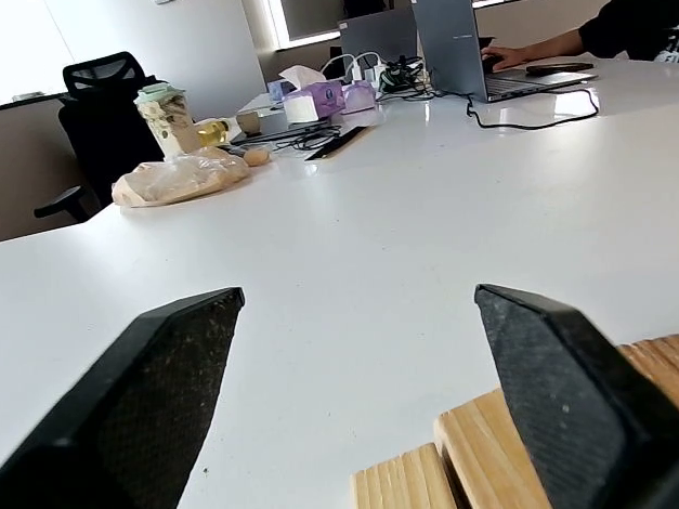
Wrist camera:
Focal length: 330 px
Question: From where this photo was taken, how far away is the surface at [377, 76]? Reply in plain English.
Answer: From the lens, the surface at [377, 76] is about 1112 mm away.

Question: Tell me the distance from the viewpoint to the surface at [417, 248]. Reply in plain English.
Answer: The surface at [417, 248] sits 289 mm from the camera.

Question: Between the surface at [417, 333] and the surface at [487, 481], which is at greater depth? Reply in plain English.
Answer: When the surface at [417, 333] and the surface at [487, 481] are compared by camera distance, the farther is the surface at [417, 333].

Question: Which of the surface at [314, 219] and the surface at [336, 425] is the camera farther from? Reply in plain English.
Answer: Of the pair the surface at [314, 219] and the surface at [336, 425], the one farther out is the surface at [314, 219].

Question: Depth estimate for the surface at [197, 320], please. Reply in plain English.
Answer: The distance between the lens and the surface at [197, 320] is 75 mm.

